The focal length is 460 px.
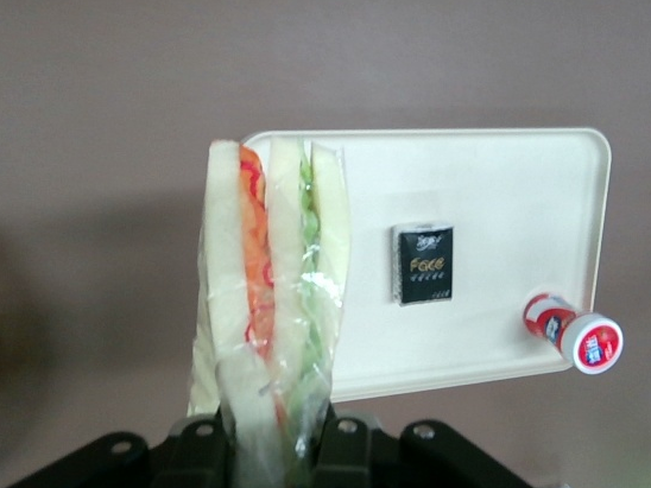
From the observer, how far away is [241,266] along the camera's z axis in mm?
132

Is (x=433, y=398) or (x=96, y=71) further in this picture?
(x=433, y=398)

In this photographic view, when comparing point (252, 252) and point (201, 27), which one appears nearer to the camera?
point (252, 252)

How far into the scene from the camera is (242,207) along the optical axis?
0.139 metres

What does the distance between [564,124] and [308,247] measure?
41.8 centimetres

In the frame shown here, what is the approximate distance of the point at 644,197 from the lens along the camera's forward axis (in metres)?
0.489

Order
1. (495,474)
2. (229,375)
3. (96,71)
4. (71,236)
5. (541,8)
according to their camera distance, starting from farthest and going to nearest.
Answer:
(541,8) > (71,236) > (96,71) > (229,375) > (495,474)

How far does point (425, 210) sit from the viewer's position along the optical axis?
0.445 metres

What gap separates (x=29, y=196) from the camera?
0.381 metres

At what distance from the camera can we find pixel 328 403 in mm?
131

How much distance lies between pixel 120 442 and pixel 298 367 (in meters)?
0.045

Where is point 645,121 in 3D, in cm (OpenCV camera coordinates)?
(33.5, -12.8, 46.8)

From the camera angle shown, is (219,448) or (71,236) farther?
(71,236)

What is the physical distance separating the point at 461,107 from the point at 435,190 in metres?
0.081

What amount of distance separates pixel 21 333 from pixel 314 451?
0.389 metres

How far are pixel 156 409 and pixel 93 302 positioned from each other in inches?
4.69

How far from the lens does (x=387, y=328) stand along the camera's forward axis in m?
0.466

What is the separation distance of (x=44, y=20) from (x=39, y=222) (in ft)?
0.519

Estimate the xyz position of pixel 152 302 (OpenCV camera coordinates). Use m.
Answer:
(-0.156, 0.053, 0.420)

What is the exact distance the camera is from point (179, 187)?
401 mm

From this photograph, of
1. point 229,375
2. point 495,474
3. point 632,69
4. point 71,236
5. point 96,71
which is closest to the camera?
point 495,474

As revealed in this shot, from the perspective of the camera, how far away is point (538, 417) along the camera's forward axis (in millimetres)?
531

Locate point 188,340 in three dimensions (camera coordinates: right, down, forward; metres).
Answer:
(-0.128, 0.090, 0.434)
